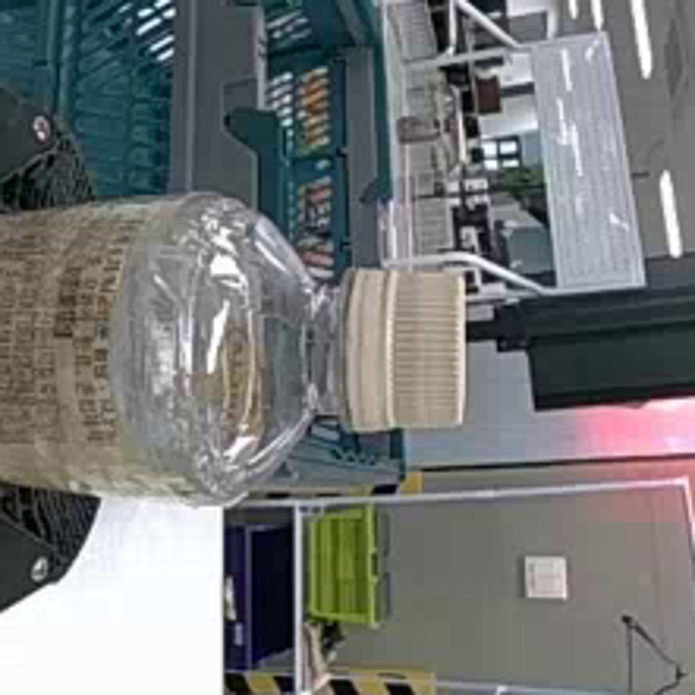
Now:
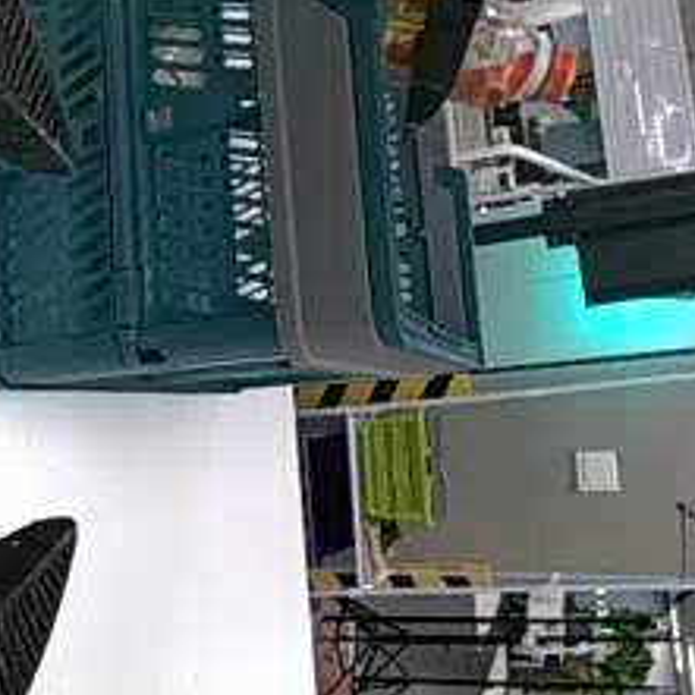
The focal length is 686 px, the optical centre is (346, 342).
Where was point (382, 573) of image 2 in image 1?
[321, 679]
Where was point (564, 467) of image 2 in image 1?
[513, 572]
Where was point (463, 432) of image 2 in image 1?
[412, 531]
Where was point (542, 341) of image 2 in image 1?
[494, 441]
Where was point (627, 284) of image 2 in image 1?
[576, 391]
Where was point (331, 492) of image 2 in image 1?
[273, 589]
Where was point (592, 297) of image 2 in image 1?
[541, 402]
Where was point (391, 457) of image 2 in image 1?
[337, 555]
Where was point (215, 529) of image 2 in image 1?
[118, 640]
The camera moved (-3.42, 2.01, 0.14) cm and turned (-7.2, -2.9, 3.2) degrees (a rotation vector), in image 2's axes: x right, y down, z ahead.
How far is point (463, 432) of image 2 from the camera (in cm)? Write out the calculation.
Same point in image 1: (412, 531)
Lens distortion: small
Corrected for the turn = (412, 531) rotated by (7.2, 2.9, -3.2) degrees = (453, 437)
Shift in x = 453 - 463 = -10 px
Pixels from centre = 453 - 346 = 107 px
Depth = (focal length * move right - pixels from centre * move ahead) / shift = (686 * (-3.42) - 107 * 0.14) / (-10) = (-2346.12 - 14.98) / (-10) = -2361.1 / (-10) = 236.1 cm
